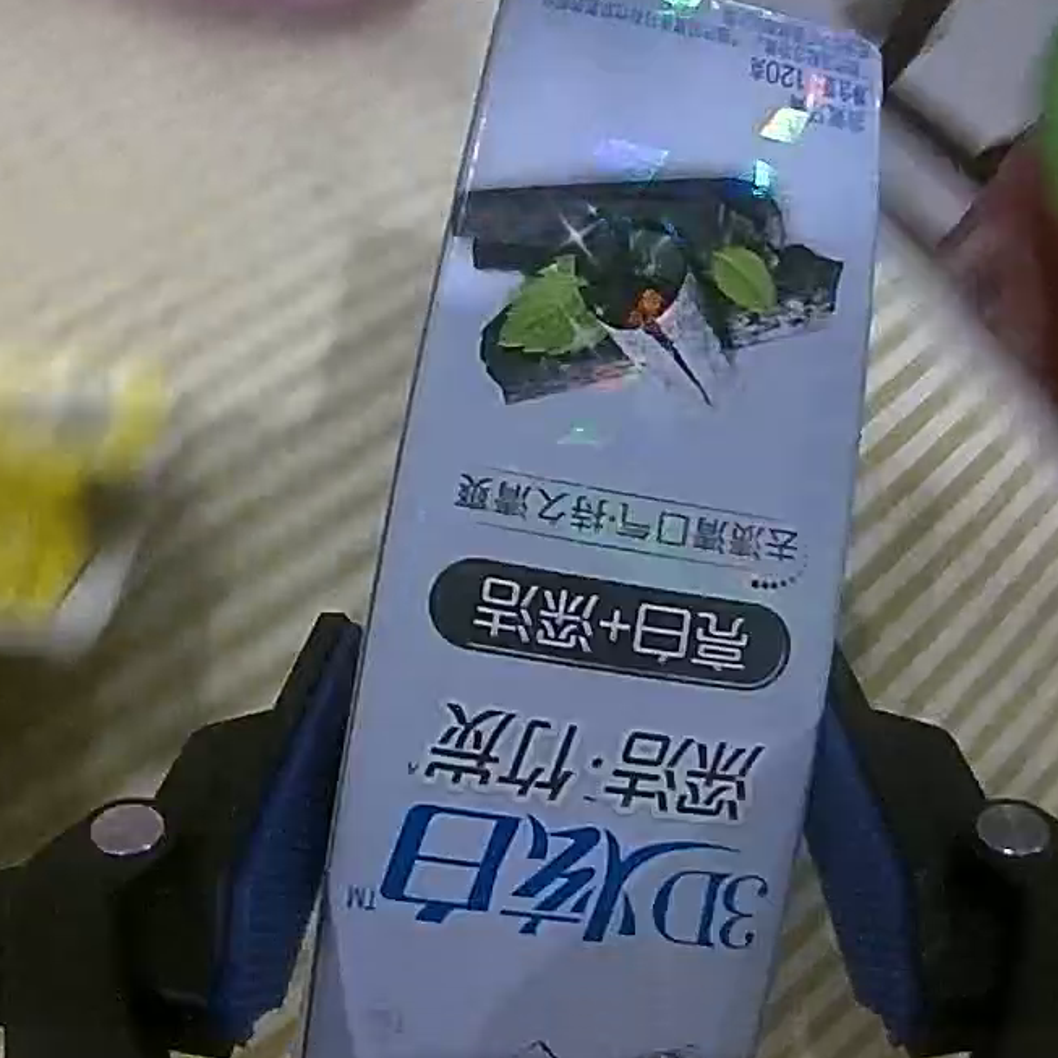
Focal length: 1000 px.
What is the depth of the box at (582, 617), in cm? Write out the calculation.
True size ≈ 4.7 cm
Edge pixels: (374, 584), (833, 657)
Size in the image = sqrt((833 - 374)^2 + (657 - 584)^2) = 465 px
Depth = focal length * true size / size in the image = 1000 * 4.7 / 465 = 10.1 cm
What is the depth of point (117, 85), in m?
0.23
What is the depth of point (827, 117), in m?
0.12
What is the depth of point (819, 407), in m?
0.11
